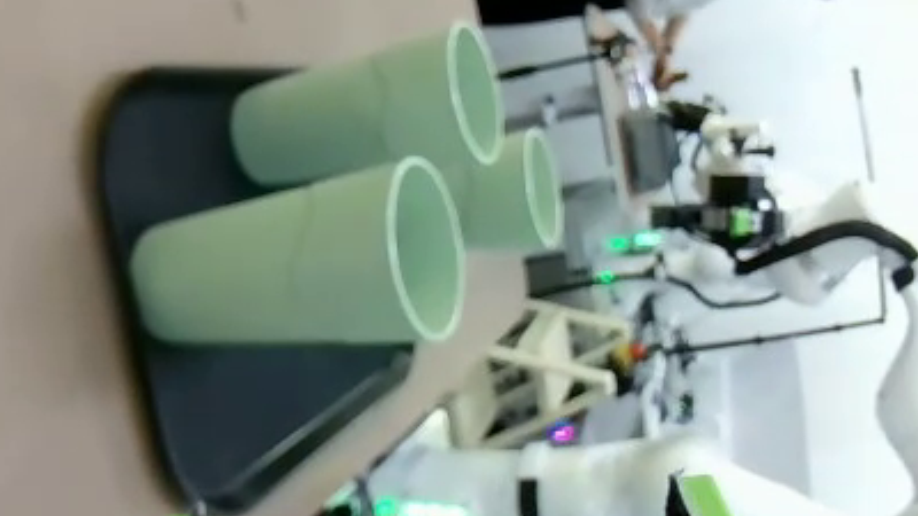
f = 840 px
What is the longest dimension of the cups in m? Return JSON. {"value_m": 0.174}
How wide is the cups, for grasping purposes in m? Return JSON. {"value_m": 0.073}
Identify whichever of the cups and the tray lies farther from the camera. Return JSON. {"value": "tray"}
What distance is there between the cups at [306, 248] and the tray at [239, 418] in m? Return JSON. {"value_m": 0.174}
